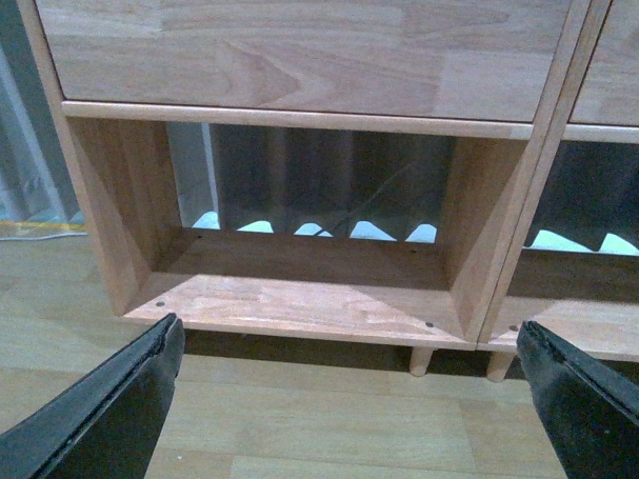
Say how far the point at (100,126) is from the point at (292,260).
A) 590 millimetres B) 416 millimetres
B
Quick one: depth of the point at (298,393)?
A) 716 millimetres B) 232 millimetres C) 1257 millimetres D) 407 millimetres
A
Distance, the point at (390,463) to the point at (300,199)?
A) 115 millimetres B) 248 millimetres C) 1146 millimetres D) 533 millimetres
D
please estimate depth for the point at (390,463)
A) 616 millimetres B) 290 millimetres
A
